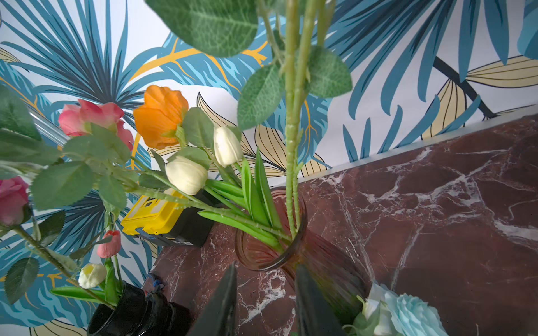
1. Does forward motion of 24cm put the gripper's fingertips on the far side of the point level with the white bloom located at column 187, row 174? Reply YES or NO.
YES
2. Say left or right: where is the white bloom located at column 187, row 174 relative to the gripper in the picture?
left
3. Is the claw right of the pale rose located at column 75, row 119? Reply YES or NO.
YES
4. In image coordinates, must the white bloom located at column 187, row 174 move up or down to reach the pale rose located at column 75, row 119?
up
